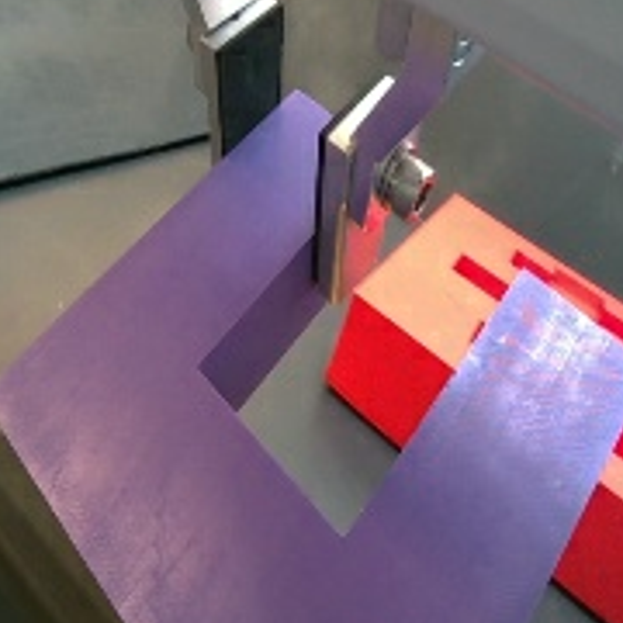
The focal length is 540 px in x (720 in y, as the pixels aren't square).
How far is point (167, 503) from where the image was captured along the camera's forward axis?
14.4cm

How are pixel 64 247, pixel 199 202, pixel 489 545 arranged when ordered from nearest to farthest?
pixel 489 545 < pixel 199 202 < pixel 64 247

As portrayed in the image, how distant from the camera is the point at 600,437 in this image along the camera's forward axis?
158 mm

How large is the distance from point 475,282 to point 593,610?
18.1cm

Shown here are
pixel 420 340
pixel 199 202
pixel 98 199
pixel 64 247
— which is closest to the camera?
pixel 199 202

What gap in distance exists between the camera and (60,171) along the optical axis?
38.6cm

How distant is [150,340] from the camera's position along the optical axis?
0.167 meters

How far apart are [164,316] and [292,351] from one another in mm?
181

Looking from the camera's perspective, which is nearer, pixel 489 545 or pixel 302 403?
pixel 489 545

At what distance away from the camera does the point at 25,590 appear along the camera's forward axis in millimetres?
150

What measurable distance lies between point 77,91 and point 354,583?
37.3 cm

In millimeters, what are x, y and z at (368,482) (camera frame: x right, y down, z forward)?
(30, 70, 294)

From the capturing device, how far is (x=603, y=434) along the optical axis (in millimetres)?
158

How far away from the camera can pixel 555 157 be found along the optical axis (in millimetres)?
533

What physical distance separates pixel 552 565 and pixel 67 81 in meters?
0.397

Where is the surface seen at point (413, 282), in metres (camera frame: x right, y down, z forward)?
(0.063, -0.014, 0.345)

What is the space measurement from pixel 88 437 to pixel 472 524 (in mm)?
108

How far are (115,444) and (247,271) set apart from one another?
58mm

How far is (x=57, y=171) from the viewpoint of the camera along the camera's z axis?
0.381 metres

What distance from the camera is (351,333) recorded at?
317mm

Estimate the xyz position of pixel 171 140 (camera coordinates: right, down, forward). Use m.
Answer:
(-0.126, -0.115, 0.478)

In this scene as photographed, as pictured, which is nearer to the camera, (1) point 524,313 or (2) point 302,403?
(1) point 524,313
